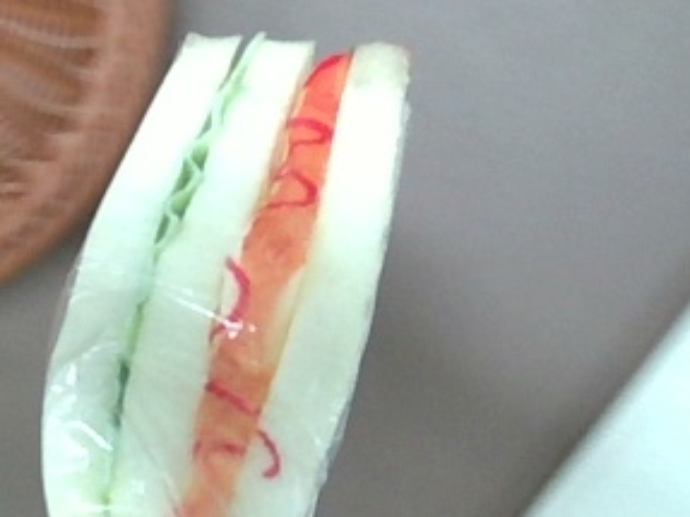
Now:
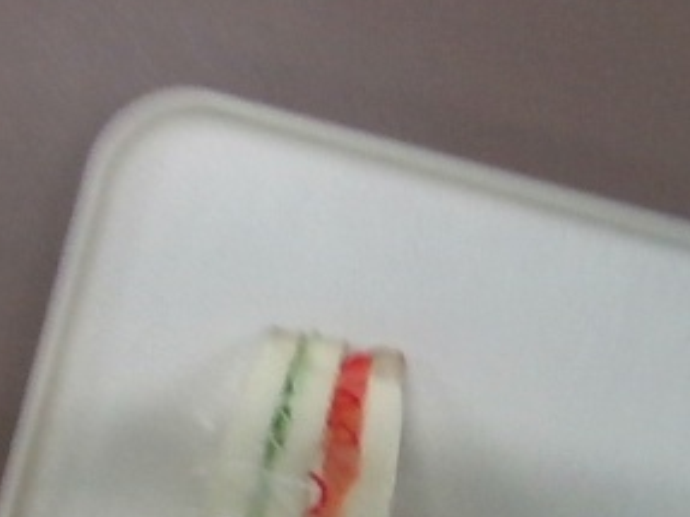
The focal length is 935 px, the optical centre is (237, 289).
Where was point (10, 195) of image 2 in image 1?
[638, 263]
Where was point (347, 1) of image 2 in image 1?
out of view
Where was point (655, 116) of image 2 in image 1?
out of view
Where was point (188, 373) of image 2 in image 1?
out of view
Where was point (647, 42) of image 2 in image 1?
out of view
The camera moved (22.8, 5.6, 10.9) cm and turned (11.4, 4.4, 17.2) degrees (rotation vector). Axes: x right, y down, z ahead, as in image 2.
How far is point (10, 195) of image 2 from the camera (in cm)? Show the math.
Match in image 1: (638, 263)
Lens distortion: small
Corrected for the turn = (638, 263) rotated by (-11.4, -4.4, -17.2) degrees = (560, 341)
Parallax in x = 560 - 10 = 550 px
Pixels from centre = 560 - 237 = 323 px
Depth = (focal length * move right - pixels from centre * move ahead) / parallax = (935 * 22.8 - 323 * 10.9) / 550 = (21318 - 3520.7) / 550 = 17797.3 / 550 = 32.4 cm
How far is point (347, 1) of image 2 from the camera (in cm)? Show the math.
Match in image 1: out of view, so can't triangulate
Depth by eye ~ 31.6 cm
